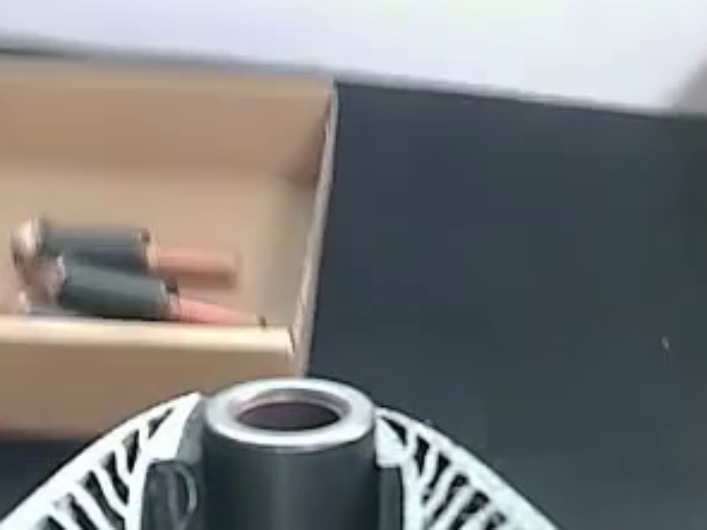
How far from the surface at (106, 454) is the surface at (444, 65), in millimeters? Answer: Around 391 mm
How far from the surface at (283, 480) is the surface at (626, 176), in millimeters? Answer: Around 360 mm
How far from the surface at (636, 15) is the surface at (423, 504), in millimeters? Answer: Around 388 mm
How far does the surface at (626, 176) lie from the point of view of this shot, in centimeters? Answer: Around 45.1 cm
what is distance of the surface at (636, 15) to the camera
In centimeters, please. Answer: Around 46.1 cm
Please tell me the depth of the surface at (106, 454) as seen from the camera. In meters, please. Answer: Around 0.118 m
